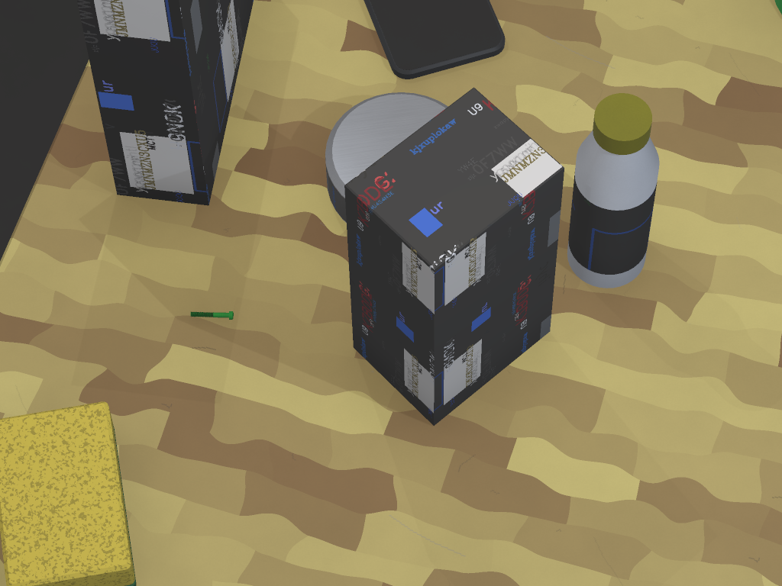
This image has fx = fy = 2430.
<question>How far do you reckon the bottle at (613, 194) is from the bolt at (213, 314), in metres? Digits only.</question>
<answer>0.24</answer>
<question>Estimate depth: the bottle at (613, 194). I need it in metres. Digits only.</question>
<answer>1.28</answer>
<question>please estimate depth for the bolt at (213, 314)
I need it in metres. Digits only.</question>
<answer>1.35</answer>
